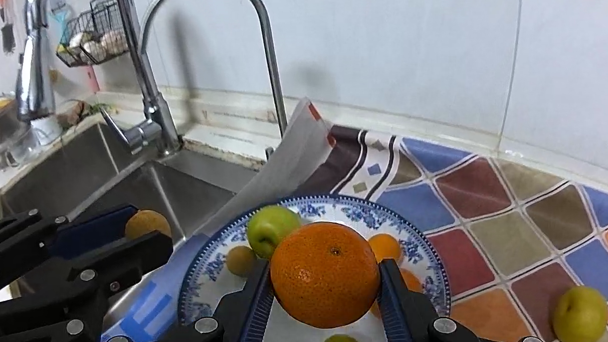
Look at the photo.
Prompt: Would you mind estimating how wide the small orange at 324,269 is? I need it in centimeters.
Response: 3.9cm.

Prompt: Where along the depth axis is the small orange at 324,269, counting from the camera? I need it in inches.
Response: 4.1in.

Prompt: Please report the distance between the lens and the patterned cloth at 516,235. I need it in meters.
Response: 0.265m.

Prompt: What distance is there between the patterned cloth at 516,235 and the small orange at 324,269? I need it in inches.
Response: 10.0in.

